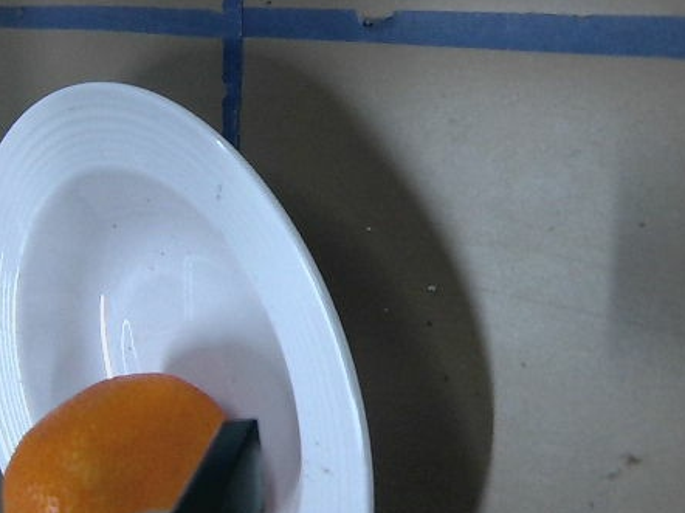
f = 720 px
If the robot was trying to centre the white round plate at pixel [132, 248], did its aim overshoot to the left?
No
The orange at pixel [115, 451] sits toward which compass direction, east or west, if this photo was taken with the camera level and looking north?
West
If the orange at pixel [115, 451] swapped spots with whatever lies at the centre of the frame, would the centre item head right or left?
Left
